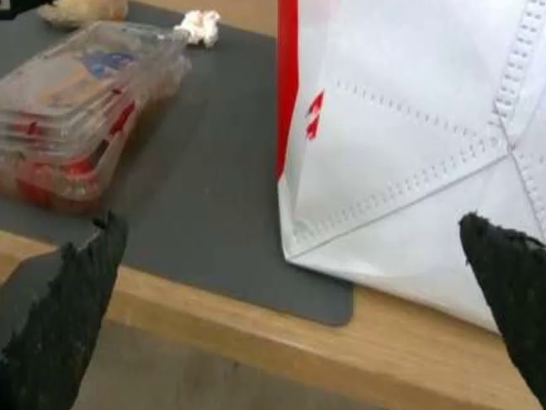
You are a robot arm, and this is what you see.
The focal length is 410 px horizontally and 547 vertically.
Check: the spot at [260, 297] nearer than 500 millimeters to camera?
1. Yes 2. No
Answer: 1
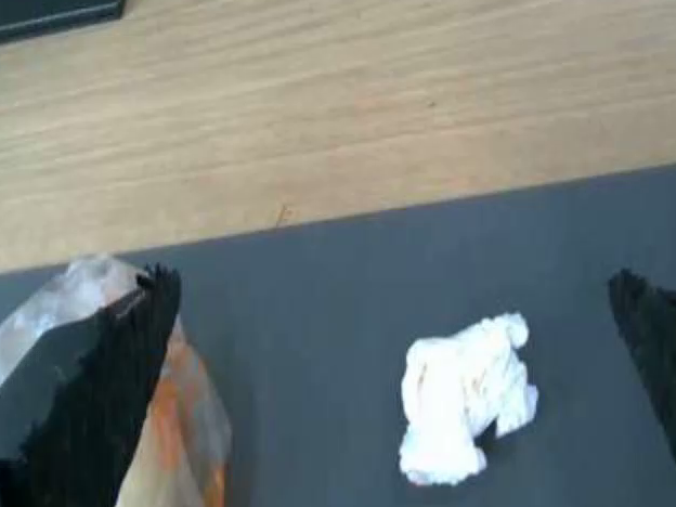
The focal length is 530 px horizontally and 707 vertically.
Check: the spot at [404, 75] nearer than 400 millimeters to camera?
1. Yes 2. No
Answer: 1
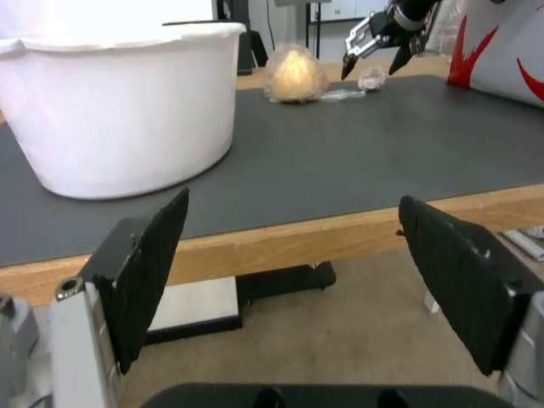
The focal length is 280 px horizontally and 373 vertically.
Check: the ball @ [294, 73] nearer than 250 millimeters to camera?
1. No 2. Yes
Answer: 1
